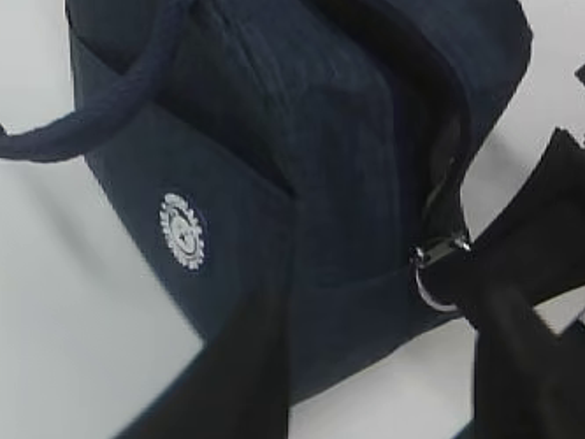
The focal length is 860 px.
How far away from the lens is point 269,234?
1.063ft

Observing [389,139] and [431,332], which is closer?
[389,139]

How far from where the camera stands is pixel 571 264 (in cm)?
31.1

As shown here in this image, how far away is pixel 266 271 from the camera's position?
33.8 centimetres

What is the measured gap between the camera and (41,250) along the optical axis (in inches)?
18.88

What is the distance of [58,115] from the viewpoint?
1.723ft

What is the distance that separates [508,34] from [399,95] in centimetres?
4.9

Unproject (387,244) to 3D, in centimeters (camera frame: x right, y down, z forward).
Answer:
(3.6, 1.0, 33.0)

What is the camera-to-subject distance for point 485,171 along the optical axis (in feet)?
1.689

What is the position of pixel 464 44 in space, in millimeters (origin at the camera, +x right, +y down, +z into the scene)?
(60, -60, 292)

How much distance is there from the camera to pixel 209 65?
11.90 inches

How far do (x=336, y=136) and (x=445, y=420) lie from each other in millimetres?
205

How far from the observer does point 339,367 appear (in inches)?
14.74

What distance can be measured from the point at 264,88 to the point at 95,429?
22.0 centimetres

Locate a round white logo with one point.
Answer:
[180, 229]

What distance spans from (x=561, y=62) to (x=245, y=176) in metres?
0.326

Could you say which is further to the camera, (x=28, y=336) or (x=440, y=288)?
(x=28, y=336)
